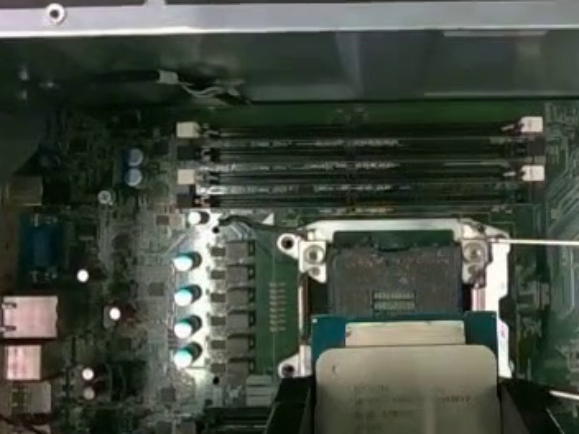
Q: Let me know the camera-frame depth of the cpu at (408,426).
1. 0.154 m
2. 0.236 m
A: 1.
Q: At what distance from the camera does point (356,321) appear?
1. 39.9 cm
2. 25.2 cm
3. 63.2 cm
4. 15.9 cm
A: 4.
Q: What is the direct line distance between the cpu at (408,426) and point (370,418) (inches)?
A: 0.4 in.
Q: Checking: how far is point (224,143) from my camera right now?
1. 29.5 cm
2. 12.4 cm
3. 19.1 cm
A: 1.
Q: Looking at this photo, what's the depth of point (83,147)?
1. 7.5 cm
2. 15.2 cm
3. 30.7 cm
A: 3.
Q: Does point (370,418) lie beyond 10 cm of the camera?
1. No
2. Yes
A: 2.
